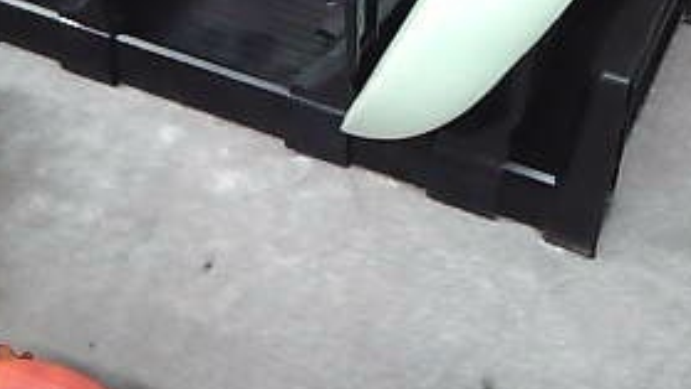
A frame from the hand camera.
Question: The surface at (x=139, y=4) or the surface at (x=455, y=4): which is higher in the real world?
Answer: the surface at (x=455, y=4)

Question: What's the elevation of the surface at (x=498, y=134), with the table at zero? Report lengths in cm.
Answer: roughly 3.3 centimetres

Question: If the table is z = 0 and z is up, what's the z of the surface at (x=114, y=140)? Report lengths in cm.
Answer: roughly 0.0 centimetres

